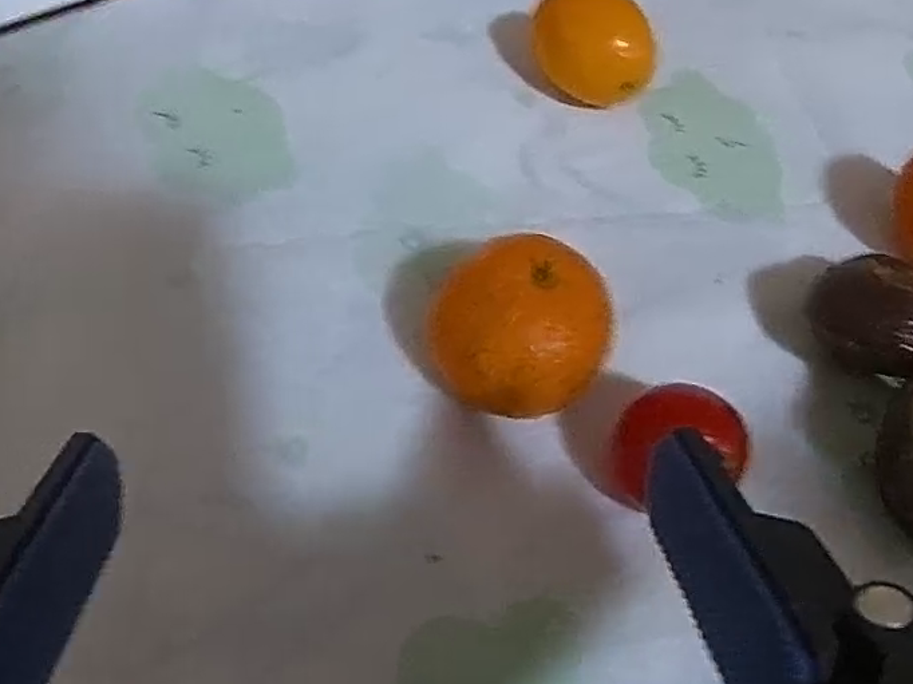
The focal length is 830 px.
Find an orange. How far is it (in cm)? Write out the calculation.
Position in the image: (518, 325)
Edges: (423, 326), (615, 326)
Span in the image = 615 - 423 = 192 px
True span: about 4.0 cm
Depth = focal length * true span / span in the image = 830 * 4.0 / 192 = 17.3 cm
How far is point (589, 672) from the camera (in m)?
0.134
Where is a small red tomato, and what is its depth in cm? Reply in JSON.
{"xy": [680, 408], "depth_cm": 15.1}
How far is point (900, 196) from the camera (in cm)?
19.8
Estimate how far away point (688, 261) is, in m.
0.208
